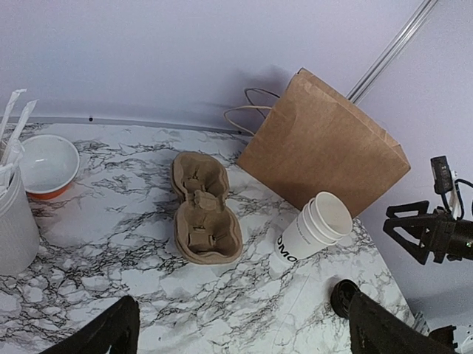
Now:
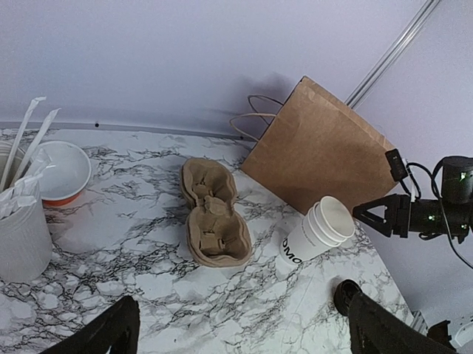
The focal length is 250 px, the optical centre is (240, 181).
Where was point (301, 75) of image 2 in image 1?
[298, 67]
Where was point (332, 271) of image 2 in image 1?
[329, 270]
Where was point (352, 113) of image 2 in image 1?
[351, 107]
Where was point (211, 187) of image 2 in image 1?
[203, 182]
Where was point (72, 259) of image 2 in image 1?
[59, 253]
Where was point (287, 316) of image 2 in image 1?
[280, 317]
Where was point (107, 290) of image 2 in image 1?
[92, 285]
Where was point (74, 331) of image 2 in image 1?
[58, 326]
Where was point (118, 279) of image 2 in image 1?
[104, 274]
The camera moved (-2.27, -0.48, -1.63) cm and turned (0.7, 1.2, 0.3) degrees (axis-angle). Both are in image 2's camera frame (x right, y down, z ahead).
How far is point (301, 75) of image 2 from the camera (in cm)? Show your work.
In image 1: (298, 67)
Lens distortion: too large to triangulate
Depth ≈ 63.2 cm
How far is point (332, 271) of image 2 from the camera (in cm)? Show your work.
In image 1: (329, 270)
Lens distortion: too large to triangulate
Depth ≈ 53.2 cm
